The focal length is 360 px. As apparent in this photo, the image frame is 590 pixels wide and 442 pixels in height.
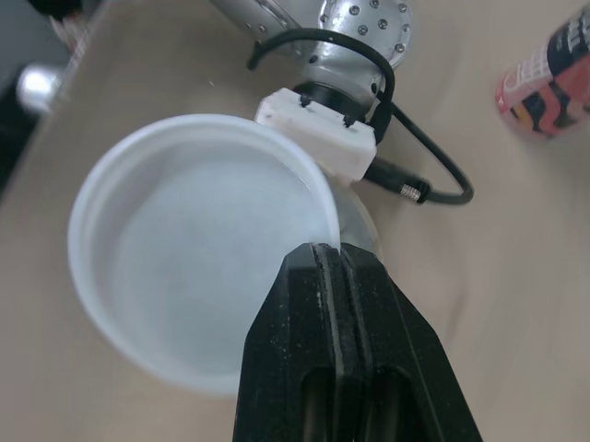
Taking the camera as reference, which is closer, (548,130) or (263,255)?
(263,255)

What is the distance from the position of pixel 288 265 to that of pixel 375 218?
0.193 metres

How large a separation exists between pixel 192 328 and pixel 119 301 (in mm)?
22

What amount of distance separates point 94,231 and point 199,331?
0.041 m

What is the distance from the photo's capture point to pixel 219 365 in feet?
0.331

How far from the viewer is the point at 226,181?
0.109 metres

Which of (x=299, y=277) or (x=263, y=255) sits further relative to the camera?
(x=263, y=255)

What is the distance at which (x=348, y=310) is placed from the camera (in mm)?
65

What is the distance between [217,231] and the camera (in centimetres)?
11.0

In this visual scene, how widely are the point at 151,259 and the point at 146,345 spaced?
2.5cm

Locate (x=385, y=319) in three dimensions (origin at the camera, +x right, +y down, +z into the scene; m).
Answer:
(0.015, 0.017, 0.063)

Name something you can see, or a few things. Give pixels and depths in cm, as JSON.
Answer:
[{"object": "white lid", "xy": [194, 275], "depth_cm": 10.9}]

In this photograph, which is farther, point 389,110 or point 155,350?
point 389,110

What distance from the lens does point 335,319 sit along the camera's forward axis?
0.206 ft

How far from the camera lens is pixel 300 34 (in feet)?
0.666

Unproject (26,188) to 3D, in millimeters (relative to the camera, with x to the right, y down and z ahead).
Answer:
(-172, -22, 228)

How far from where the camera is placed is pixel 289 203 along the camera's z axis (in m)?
0.106

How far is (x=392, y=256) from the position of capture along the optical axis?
25.7cm
